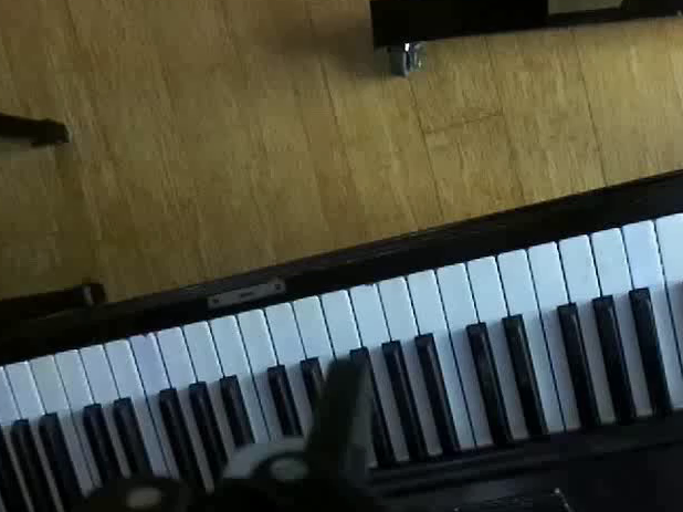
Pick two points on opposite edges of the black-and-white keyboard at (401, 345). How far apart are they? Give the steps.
Real span ≈ 14.5 cm
Endpoints: (388, 277), (424, 459)
Span in the image = √((424 − 388)² + (459 − 277)²) = 186 px
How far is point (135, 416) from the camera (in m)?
0.67
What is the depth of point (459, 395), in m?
0.63
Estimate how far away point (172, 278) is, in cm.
144.2
